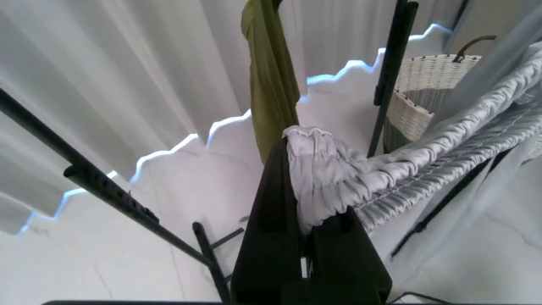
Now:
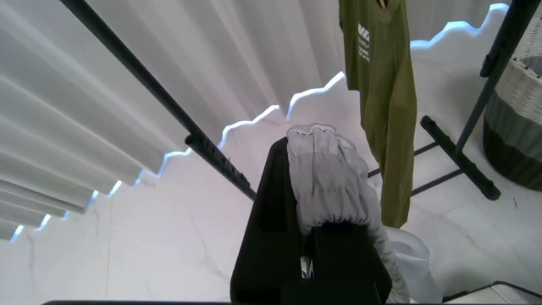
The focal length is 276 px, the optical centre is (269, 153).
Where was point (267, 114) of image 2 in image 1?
[185, 144]
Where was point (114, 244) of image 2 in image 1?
out of view
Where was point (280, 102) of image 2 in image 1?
[199, 131]
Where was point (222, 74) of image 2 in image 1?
[133, 101]
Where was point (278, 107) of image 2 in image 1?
[197, 136]
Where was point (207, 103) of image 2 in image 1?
[116, 133]
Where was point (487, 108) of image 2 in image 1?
[384, 132]
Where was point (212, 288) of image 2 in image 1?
out of view
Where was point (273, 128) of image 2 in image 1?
[192, 158]
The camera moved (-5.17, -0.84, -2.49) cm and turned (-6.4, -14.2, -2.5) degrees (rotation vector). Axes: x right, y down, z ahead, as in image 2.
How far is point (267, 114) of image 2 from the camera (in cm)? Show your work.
Same point in image 1: (185, 144)
Lens distortion: small
Without the rotation = (185, 144) rotated by (6.4, 14.2, 2.5) degrees = (257, 112)
Parallax in x = 257 - 267 = -10 px
Pixels from centre = 257 - 269 = -12 px
Depth = (focal length · move right - pixels from centre · move ahead) / parallax = (276 · (-5.17) - (-12) · (-2.49)) / (-10) = (-1426.92 - 29.88) / (-10) = -1456.8 / (-10) = 145.7 cm
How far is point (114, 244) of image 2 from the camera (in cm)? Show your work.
Same point in image 1: out of view, so can't triangulate
Estimated depth ≈ 139.7 cm
